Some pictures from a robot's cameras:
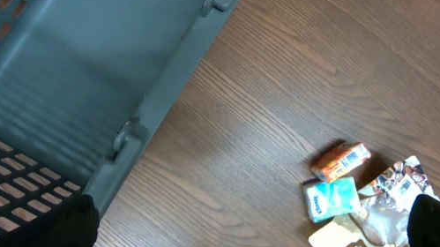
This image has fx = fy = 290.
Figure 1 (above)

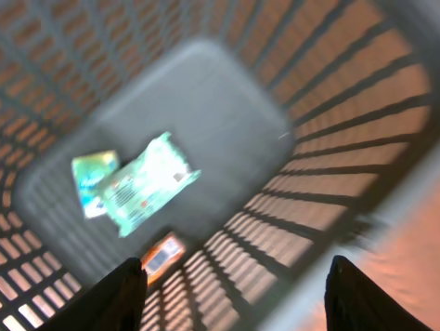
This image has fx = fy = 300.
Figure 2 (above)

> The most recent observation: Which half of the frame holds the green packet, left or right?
left
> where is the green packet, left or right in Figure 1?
right
